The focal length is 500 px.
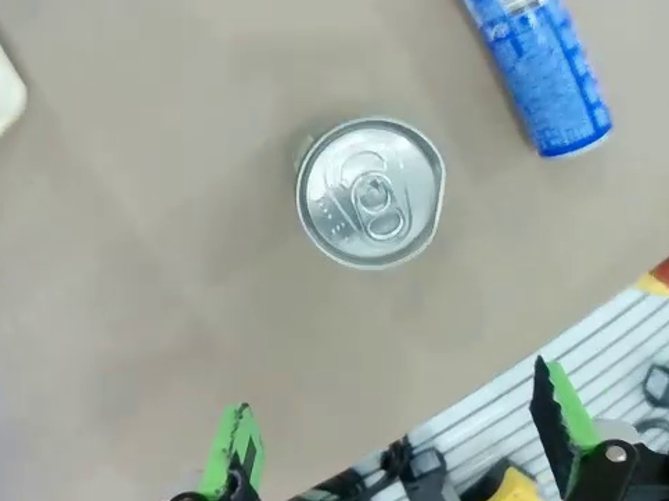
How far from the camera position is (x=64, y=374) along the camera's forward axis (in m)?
0.311

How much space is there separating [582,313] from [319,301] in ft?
0.652

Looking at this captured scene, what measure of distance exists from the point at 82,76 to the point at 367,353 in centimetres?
25.4

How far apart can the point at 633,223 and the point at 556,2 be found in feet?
0.594

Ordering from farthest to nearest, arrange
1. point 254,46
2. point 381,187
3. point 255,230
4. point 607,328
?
point 607,328 > point 255,230 > point 254,46 > point 381,187

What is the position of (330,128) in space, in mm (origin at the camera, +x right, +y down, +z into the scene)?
(-3, -72, 288)

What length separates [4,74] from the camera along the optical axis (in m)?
0.247

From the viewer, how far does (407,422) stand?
353 millimetres

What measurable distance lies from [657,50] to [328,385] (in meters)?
0.340

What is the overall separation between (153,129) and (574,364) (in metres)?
0.495

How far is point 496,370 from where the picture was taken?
1.145 feet

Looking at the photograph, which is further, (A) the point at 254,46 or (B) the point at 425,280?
(B) the point at 425,280

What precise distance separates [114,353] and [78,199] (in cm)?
10.5

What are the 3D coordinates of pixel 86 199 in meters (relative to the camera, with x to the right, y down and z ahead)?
(-0.152, -0.032, 0.282)

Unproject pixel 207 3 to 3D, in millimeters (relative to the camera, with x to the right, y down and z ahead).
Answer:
(-74, -142, 259)

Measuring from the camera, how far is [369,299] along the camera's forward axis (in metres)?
0.320

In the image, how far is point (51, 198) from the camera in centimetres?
27.9

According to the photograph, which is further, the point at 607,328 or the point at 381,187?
the point at 607,328

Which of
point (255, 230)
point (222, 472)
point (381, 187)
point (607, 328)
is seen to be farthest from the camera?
point (607, 328)

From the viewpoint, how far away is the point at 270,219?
0.981 feet

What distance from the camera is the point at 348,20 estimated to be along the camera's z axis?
0.271m

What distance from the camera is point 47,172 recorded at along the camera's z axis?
274 mm

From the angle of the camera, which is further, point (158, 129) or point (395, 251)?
point (158, 129)
